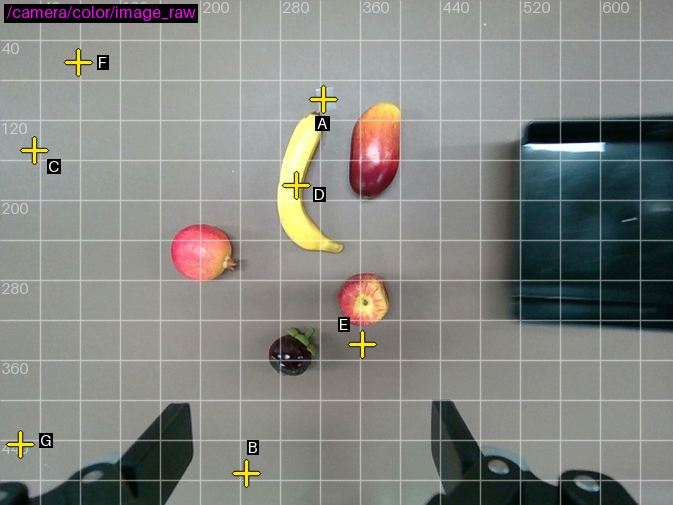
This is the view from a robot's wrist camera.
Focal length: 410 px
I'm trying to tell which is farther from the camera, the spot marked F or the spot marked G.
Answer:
The spot marked G.
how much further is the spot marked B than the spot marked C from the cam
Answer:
3.4 inches.
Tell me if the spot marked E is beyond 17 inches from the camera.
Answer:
Yes.
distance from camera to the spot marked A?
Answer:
21.6 inches.
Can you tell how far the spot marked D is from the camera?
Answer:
21.3 inches.
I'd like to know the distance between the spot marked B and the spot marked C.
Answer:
23.0 inches.
